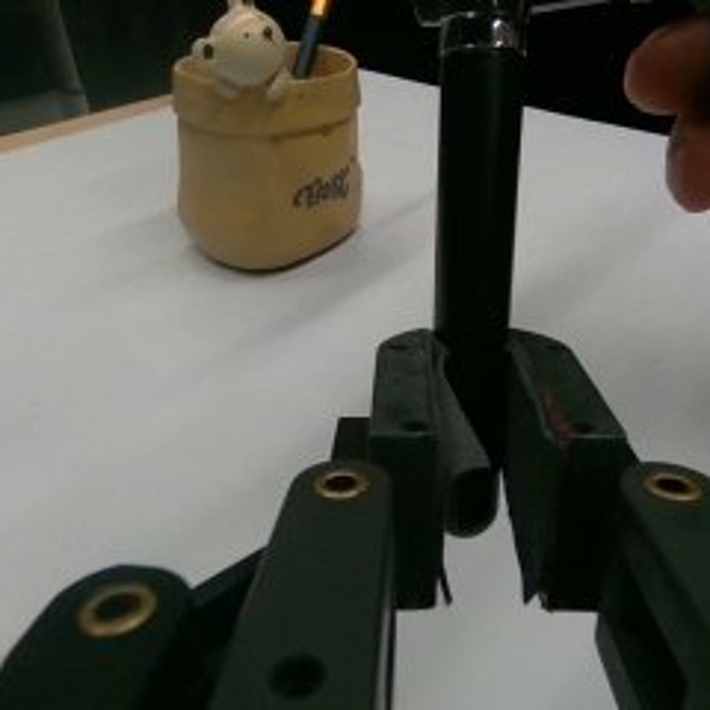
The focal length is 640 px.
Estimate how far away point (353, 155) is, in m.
0.285
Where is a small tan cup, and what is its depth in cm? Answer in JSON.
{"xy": [267, 152], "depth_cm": 25.0}
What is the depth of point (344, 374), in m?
0.229
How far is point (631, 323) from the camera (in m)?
0.259
